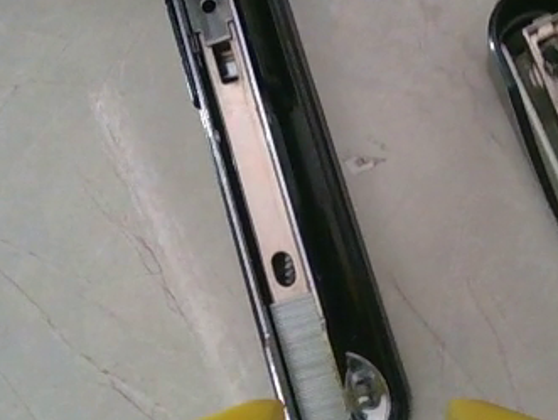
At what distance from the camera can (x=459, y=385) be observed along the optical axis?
0.603ft

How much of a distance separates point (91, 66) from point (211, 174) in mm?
52

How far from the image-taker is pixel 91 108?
0.700ft

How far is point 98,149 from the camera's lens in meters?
0.213

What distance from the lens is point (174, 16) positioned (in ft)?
0.579

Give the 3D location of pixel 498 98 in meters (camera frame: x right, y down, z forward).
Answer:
(0.061, -0.031, 0.179)

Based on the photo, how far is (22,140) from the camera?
0.723ft

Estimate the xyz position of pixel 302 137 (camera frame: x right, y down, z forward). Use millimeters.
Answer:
(7, -20, 185)

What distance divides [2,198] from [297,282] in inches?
4.33

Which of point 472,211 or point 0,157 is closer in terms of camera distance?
point 472,211

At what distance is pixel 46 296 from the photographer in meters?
0.219

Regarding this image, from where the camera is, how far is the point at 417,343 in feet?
0.615

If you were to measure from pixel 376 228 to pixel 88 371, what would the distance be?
101 mm

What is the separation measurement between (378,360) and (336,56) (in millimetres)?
87

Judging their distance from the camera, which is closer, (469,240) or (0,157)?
(469,240)

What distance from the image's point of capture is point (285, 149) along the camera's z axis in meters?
0.175

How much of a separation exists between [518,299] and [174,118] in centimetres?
11.5

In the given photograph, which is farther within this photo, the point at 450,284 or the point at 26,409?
the point at 26,409

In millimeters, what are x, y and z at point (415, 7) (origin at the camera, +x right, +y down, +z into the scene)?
(39, -58, 185)

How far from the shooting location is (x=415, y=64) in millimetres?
186

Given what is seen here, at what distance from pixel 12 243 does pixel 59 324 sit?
3.0cm
